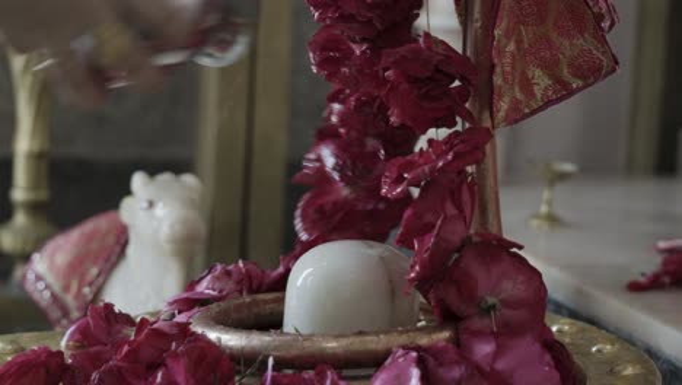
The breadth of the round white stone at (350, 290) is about 5.7 centimeters.
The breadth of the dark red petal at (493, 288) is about 4.7 centimeters.
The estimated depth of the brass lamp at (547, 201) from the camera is 166.1 centimeters.
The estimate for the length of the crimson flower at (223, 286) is 6.1 centimeters.
